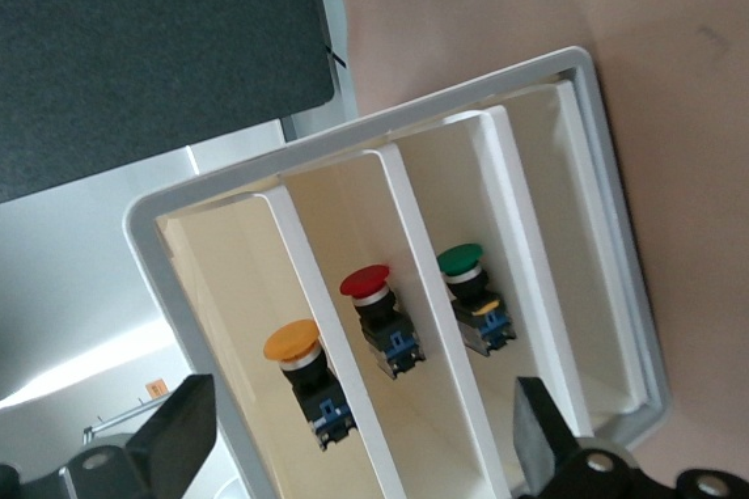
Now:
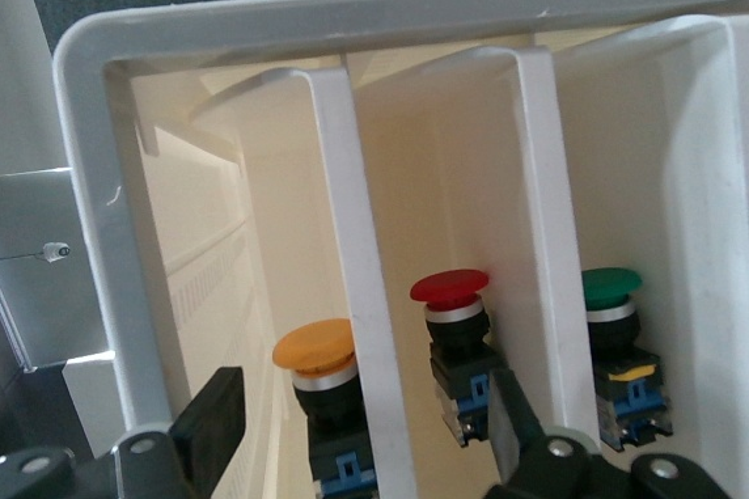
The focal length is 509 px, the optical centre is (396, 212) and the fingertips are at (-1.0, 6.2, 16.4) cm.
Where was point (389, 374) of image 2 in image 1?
[344, 348]
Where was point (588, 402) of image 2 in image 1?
[456, 334]
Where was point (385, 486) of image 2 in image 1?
[355, 412]
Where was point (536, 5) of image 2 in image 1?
[383, 128]
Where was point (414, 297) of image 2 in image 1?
[343, 293]
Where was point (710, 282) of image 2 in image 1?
[513, 250]
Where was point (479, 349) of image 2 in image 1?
[392, 315]
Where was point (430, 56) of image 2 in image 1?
[328, 160]
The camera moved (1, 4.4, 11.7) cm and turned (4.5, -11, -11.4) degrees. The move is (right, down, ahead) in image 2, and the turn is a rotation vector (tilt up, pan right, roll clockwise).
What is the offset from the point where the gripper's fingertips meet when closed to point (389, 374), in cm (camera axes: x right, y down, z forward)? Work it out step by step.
Same point in image 1: (344, 348)
Lens distortion: small
Without the rotation = (344, 348) rotated by (-4.5, 11, 11.4) degrees = (411, 387)
Parallax in x = 411 − 389 = 22 px
Pixels from centre = 411 − 396 = 15 px
Depth = (focal length × move right − pixels from centre × move ahead) ÷ parallax = (509 × 1 − 15 × 11.7) ÷ 22 = (509 − 175.5) ÷ 22 = 333.5 ÷ 22 = 15.2 cm
Right of the camera = (x − centre x) × depth ÷ focal length = (389 − 396) × 15.2 ÷ 509 = -0.2 cm
Down from the camera = (y − centre y) × depth ÷ focal length = (374 − 212) × 15.2 ÷ 509 = 4.8 cm
From the fingertips = (right, down, depth) − fingertips = (-0.2, 4.8, 15.2) − (-1.0, 6.2, 16.4) = (0.8, -1.4, -1.2) cm
Between the fingers? maybe
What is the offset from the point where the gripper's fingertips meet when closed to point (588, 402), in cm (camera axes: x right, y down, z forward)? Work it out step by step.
Same point in image 1: (456, 334)
Lens distortion: small
Without the rotation = (456, 334) rotated by (-4.5, 11, 11.4) degrees = (529, 403)
Parallax in x = 529 − 588 = -59 px
Pixels from centre = 529 − 396 = 133 px
Depth = (focal length × move right − pixels from centre × move ahead) ÷ parallax = (509 × 1 − 133 × 11.7) ÷ (-59) = (509 − 1556.1) ÷ (-59) = -1047.1 ÷ (-59) = 17.7 cm
Right of the camera = (x − centre x) × depth ÷ focal length = (588 − 396) × 17.7 ÷ 509 = 6.7 cm
Down from the camera = (y − centre y) × depth ÷ focal length = (402 − 212) × 17.7 ÷ 509 = 6.6 cm
From the fingertips = (right, down, depth) − fingertips = (6.7, 6.6, 17.7) − (-1.0, 6.2, 16.4) = (7.7, 0.4, 1.3) cm
Between the fingers? no
